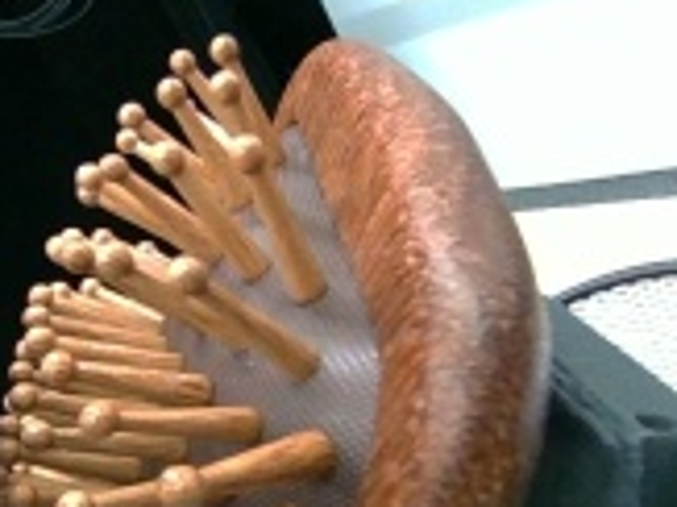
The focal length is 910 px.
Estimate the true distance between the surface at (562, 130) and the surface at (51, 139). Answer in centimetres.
About 87.4 centimetres
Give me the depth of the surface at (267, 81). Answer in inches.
About 61.7 inches
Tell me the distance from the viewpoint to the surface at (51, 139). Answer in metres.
About 1.473 metres
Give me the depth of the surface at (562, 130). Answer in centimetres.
About 168.1 centimetres
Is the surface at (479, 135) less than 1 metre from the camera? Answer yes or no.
No
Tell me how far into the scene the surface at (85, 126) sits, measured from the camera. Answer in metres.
About 1.516 metres
